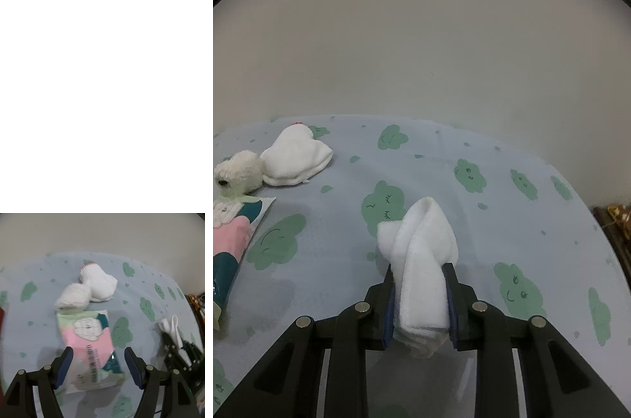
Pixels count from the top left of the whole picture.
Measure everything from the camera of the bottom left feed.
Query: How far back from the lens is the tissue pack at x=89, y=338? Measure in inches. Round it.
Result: 5 in
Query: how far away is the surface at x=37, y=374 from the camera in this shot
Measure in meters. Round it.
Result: 0.06 m
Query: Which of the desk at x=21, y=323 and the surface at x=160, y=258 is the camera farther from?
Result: the surface at x=160, y=258
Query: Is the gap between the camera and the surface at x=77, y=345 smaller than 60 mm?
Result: no
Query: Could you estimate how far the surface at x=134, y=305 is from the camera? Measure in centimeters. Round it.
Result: 22 cm
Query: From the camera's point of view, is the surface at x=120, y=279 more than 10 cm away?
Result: yes
